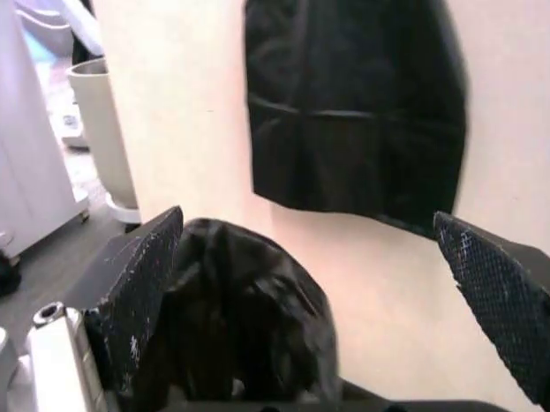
Q: Pixel (538, 18) to pixel (160, 90), how far? (Unit: cm) A rough figure will do.
A: Around 58 cm, point to point.
Q: How long would a straight line from pixel (418, 270) to pixel (452, 332) be? (Unit: cm) A rough figure will do.
A: 11 cm or so.
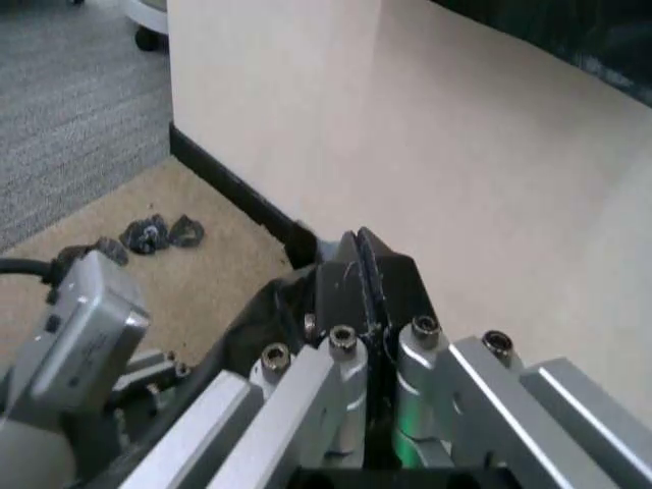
Q: Pixel (603, 154) to pixel (431, 89), how far? (Unit: cm) A rough figure will do.
A: Around 19 cm, point to point.
Q: How long would a straight line from pixel (567, 334) to pixel (96, 272) be? (Unit: cm) A rough figure will do.
A: 52 cm or so.
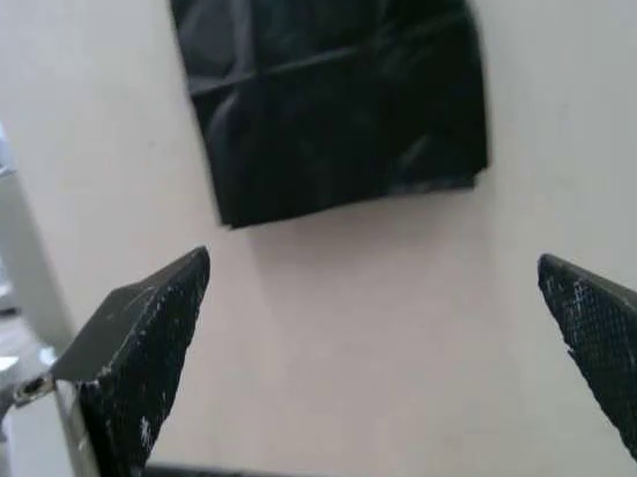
Q: Pixel (116, 30) to pixel (37, 332), how far? (Unit: cm) A rough figure will do.
A: Around 89 cm, point to point.
Q: How long would a straight line from pixel (142, 262) to pixel (103, 273) be? (Unit: cm) A rough figure will do.
A: 9 cm or so.
